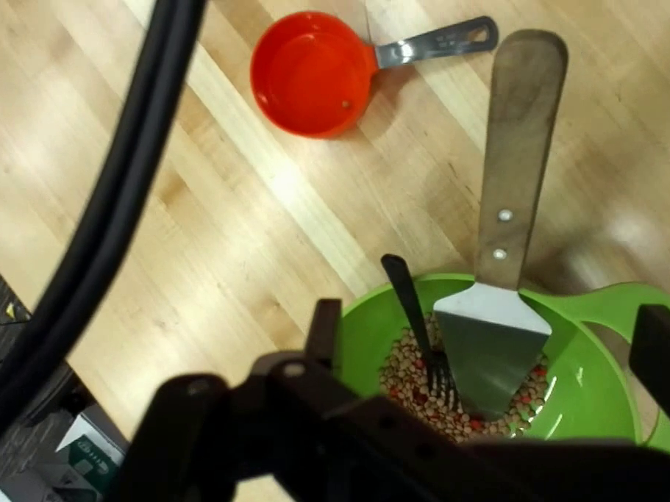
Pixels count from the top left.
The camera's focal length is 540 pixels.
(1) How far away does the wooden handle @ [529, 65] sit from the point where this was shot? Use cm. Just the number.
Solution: 19.6
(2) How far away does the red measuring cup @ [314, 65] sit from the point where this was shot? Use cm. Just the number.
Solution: 35.8
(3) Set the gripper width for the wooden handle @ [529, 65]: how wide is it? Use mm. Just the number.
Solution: 25
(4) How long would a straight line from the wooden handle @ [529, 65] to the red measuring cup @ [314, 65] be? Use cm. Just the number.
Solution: 20.0
